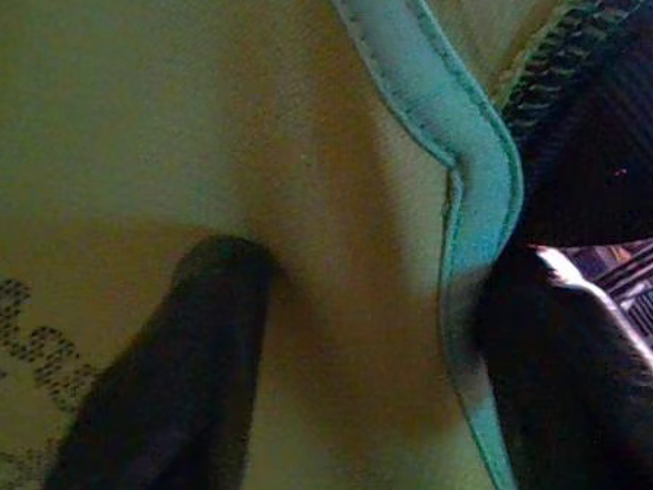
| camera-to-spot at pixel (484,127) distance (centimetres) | 7.3 |
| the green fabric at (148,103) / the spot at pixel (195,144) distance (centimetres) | 0.9 |
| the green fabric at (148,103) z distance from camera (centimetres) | 8.7 |
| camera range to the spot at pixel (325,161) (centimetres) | 8.2 |
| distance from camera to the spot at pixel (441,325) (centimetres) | 8.5 |
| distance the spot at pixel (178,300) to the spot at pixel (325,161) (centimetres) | 2.7 |
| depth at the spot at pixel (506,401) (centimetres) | 7.8 |
